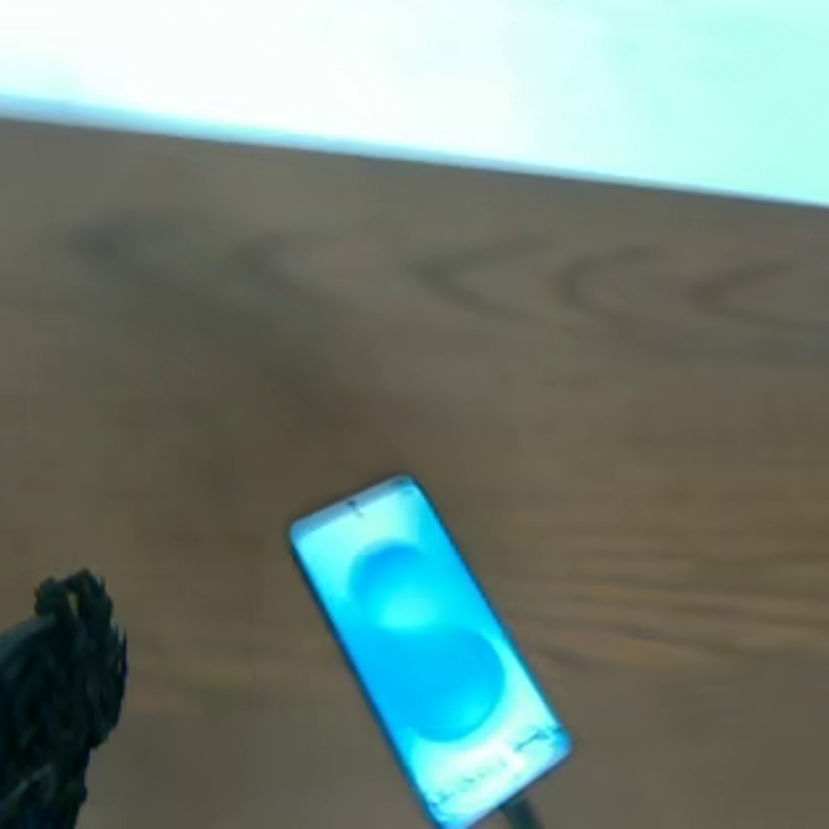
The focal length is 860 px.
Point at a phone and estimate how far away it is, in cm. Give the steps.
Location: (477, 735)
Edges: (365, 683), (494, 611)
Span in the image = √((494 - 365)² + (683 - 611)²) = 148 px
Physical span ≈ 7.1 cm
Depth = focal length × physical span / span in the image = 860 × 7.1 / 148 = 41.3 cm
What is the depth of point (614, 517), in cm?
48.9
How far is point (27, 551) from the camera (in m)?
0.385
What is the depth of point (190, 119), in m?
0.539
